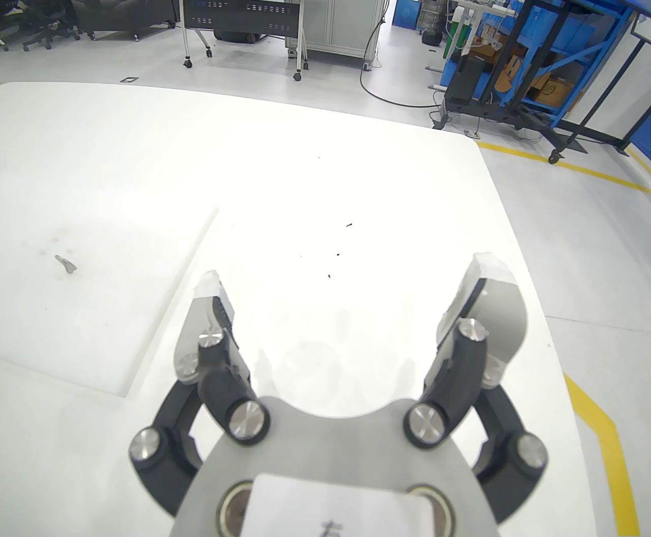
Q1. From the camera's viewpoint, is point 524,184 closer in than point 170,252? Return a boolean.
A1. False

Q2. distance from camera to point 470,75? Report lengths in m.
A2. ~1.771 meters

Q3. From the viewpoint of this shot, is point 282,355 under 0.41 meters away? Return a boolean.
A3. True

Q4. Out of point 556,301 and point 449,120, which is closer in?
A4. Point 556,301

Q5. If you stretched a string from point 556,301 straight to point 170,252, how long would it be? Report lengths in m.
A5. ~1.515 meters

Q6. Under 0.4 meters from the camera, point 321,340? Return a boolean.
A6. True

